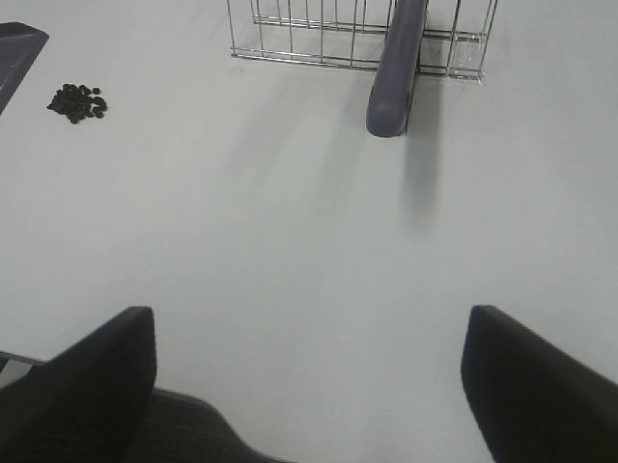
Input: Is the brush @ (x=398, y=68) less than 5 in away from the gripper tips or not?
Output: No
